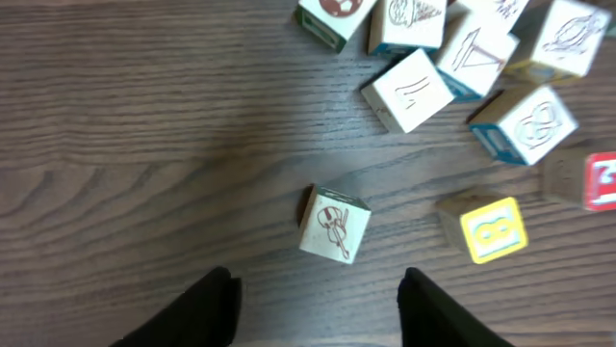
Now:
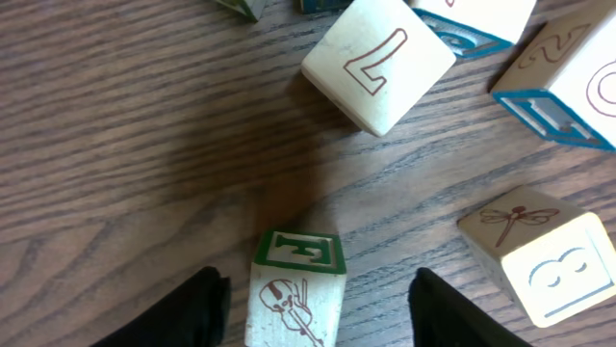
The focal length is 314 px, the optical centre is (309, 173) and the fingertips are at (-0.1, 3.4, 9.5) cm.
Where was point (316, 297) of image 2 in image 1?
[351, 222]
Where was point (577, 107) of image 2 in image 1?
[511, 137]
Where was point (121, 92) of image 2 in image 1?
[242, 78]
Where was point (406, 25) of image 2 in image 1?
[431, 75]
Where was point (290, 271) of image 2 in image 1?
[340, 203]
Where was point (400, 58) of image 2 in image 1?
[425, 92]
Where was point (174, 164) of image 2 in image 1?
[265, 130]
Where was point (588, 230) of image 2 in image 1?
[510, 207]
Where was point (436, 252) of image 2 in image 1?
[420, 220]
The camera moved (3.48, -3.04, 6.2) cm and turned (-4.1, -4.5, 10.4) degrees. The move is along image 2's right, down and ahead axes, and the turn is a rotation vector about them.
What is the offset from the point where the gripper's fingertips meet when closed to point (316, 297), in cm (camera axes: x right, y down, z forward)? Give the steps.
In image 1: (351, 222)
Lens distortion: small
Corrected for the turn = (351, 222) rotated by (4.1, 4.5, -10.4) degrees = (382, 189)
Parallax in y = 189 - 297 = -108 px
Pixels from centre = 189 - 173 = 16 px
Depth = (focal length · move down - pixels from centre · move ahead) / parallax = (314 · (-3.04) - 16 · 6.2) / (-108) = (-954.56 - 99.2) / (-108) = -1053.76 / (-108) = 9.8 cm
Right of the camera = (x - centre x) · depth / focal length = (316 - 309) · 9.8 / 314 = 0.2 cm
Down from the camera = (y - centre y) · depth / focal length = (297 - 173) · 9.8 / 314 = 3.9 cm
Offset = (right, down, depth) - fingertips = (0.2, 3.9, 9.8) - (-0.1, 3.4, 9.5) = (0.3, 0.5, 0.3) cm
Between the fingers? yes
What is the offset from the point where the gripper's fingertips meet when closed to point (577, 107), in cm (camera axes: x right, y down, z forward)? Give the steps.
In image 1: (511, 137)
Lens distortion: small
Corrected for the turn = (511, 137) rotated by (4.1, 4.5, -10.4) degrees = (538, 70)
Parallax in x = 538 - 577 = -39 px
Pixels from centre = 538 - 309 = 229 px
Depth = (focal length · move right - pixels from centre · move ahead) / parallax = (314 · 3.48 - 229 · 6.2) / (-39) = (1092.72 - 1419.8) / (-39) = -327.08 / (-39) = 8.4 cm
Right of the camera ≈ 7.3 cm
Down from the camera ≈ -1.8 cm
Offset = (right, down, depth) - fingertips = (7.3, -1.8, 8.4) - (-0.1, 3.4, 9.5) = (7.4, -5.2, -1.1) cm
Between the fingers? no
